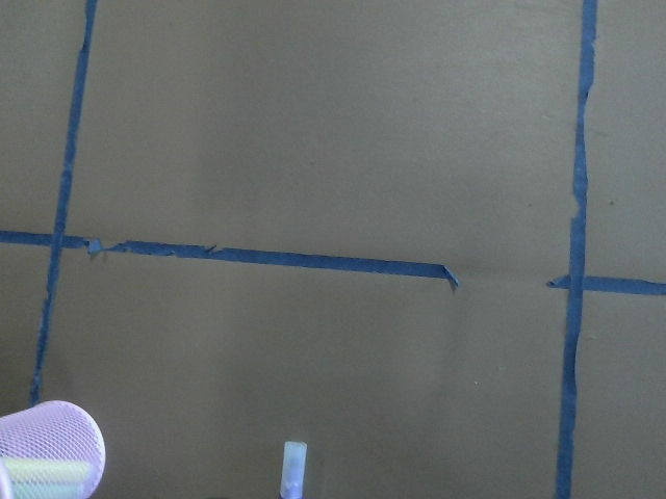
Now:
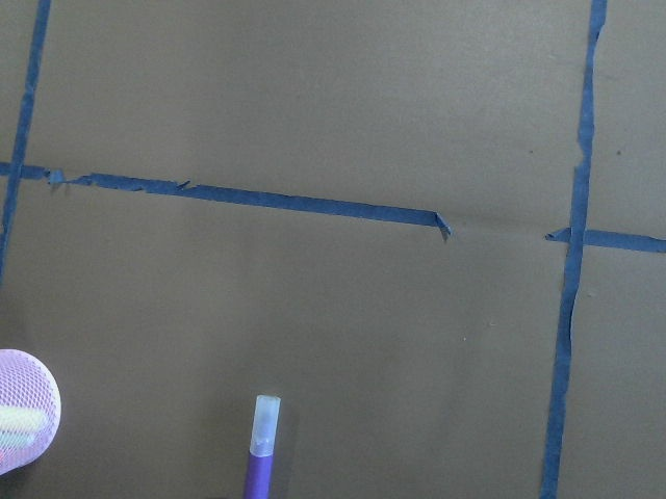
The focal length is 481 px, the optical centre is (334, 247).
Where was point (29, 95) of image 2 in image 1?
[68, 171]
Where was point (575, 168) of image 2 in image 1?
[572, 219]
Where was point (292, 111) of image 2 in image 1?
[307, 177]
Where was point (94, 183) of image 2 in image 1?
[129, 250]
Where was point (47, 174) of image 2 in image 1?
[86, 243]
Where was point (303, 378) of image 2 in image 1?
[328, 424]
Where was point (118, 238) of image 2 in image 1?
[153, 299]
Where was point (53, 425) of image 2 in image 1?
[99, 471]
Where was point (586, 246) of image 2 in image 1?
[586, 292]
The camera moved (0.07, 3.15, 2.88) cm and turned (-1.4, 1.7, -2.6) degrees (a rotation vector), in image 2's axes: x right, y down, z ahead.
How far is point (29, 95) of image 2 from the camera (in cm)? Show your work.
Match in image 1: (68, 171)
Lens distortion: small
With the camera's turn undone = (68, 171) rotated by (1.4, -1.7, 2.6) degrees = (52, 145)
Shift in y = 145 - 95 = 50 px
Pixels from centre = 145 - 247 = -102 px
Depth = (focal length * move down - pixels from centre * move ahead) / shift = (481 * 3.15 - (-102) * 2.88) / 50 = (1515.15 - (-293.76)) / 50 = 1808.91 / 50 = 36.2 cm
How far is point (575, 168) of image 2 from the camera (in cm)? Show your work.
Match in image 1: (572, 219)
Lens distortion: small
With the camera's turn undone = (572, 219) rotated by (1.4, -1.7, 2.6) degrees = (556, 218)
Shift in y = 218 - 168 = 50 px
Pixels from centre = 218 - 247 = -29 px
Depth = (focal length * move down - pixels from centre * move ahead) / shift = (481 * 3.15 - (-29) * 2.88) / 50 = (1515.15 - (-83.52)) / 50 = 1598.67 / 50 = 32.0 cm
